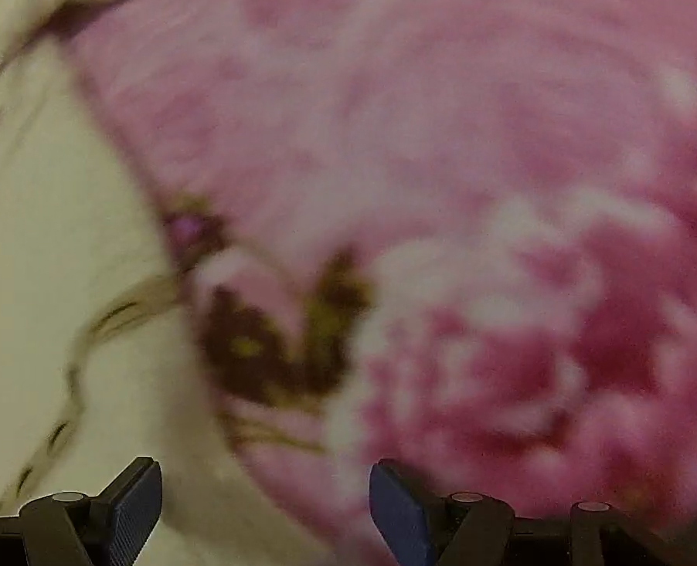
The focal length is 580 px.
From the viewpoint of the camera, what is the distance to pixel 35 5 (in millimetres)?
326

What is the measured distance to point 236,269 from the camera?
185 millimetres

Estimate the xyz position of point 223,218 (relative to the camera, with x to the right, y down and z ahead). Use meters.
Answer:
(-0.041, -0.022, 0.191)

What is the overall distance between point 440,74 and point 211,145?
0.283 ft

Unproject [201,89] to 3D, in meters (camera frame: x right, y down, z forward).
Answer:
(-0.055, -0.075, 0.211)

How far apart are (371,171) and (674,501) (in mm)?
123

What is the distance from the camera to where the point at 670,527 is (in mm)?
125

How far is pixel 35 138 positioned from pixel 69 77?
0.127ft

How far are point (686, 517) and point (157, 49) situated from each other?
0.26m

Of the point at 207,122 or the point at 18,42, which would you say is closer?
the point at 207,122

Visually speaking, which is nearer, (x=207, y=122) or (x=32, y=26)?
(x=207, y=122)

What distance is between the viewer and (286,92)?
0.19 m

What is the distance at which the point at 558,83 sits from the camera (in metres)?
0.15

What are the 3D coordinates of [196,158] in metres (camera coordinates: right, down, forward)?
(-0.054, -0.046, 0.203)

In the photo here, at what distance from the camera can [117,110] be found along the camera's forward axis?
0.785 ft

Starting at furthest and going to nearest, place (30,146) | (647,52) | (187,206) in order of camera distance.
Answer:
(30,146) → (187,206) → (647,52)

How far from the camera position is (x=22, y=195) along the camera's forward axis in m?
0.27

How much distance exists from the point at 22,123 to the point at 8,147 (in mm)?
17

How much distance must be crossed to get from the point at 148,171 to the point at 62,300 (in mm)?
71

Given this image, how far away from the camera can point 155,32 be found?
0.24 m

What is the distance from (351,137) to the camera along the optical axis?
0.17m

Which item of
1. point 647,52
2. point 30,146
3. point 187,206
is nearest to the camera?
point 647,52

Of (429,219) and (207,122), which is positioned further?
(207,122)
